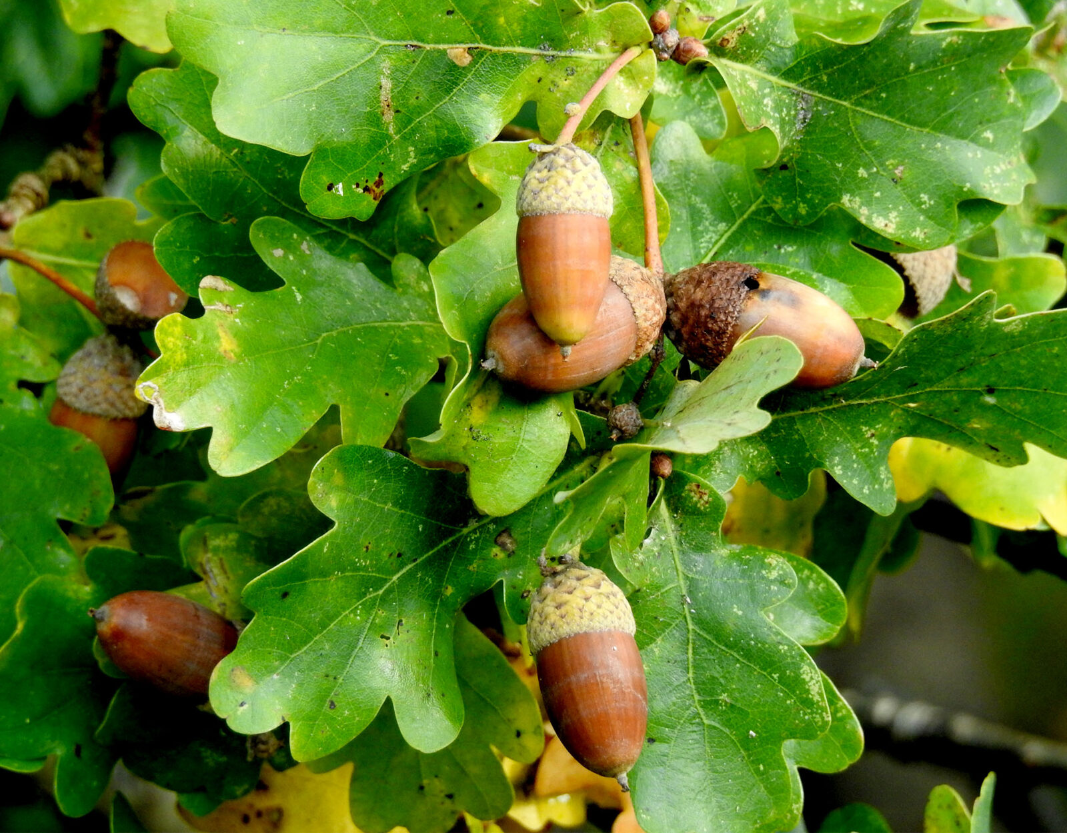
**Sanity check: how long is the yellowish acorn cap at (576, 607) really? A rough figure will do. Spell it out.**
Seventeen millimetres.

